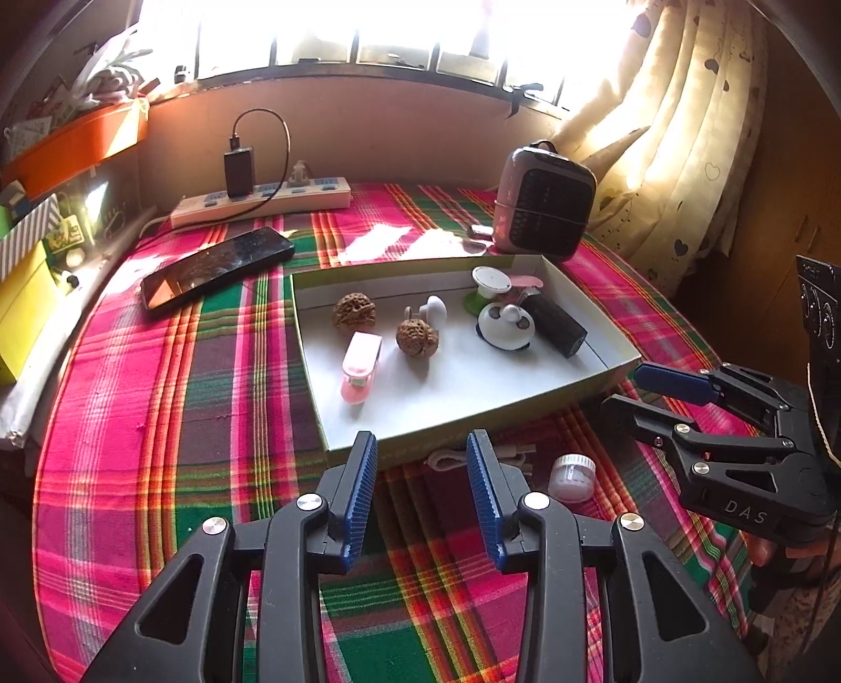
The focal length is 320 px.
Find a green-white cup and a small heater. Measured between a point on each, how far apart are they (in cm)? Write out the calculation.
Green-white cup: at (488, 286), depth ≈ 24.7 cm
Small heater: at (544, 209), depth ≈ 31.8 cm
Offset across the image ≈ 13.9 cm
Depth offset = 31.8 − 24.7 = 7.1 cm
Total distance = √(offset across the image² + depth offset²) = √(13.9² + 7.1²) = 15.6 cm
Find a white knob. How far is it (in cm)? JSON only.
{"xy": [436, 310], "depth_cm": 23.3}
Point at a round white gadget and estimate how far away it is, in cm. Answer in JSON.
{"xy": [505, 326], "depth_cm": 24.1}
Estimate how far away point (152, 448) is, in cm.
14.2
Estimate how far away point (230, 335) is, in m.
0.21
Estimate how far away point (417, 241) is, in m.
0.35
